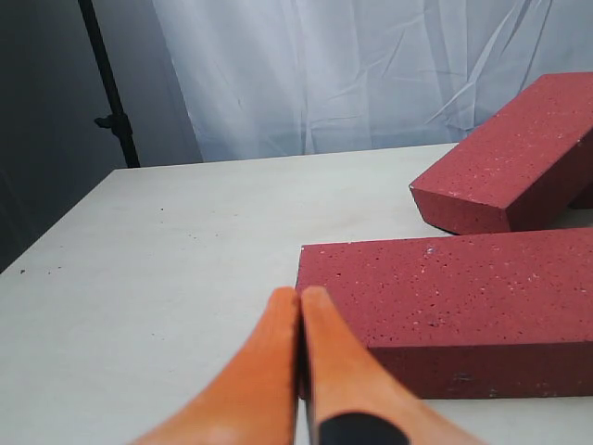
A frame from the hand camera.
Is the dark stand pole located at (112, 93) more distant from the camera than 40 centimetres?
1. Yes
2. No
1.
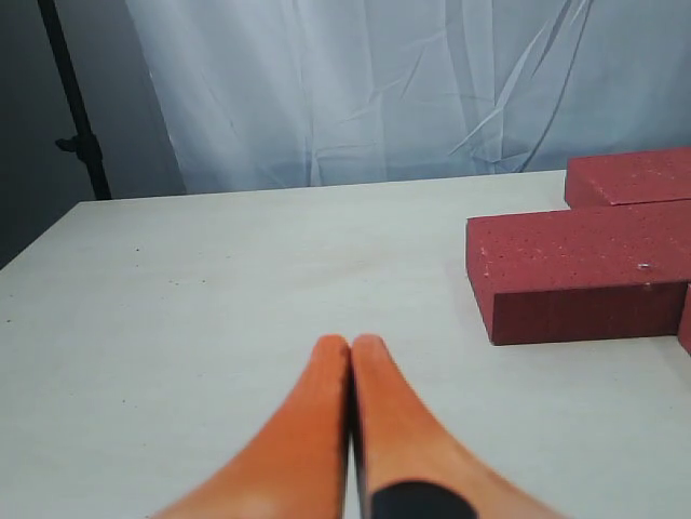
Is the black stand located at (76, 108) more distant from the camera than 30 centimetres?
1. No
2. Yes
2.
